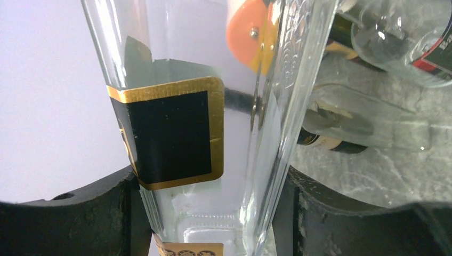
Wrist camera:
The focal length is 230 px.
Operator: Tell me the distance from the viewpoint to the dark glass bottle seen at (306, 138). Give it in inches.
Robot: 13.9 in
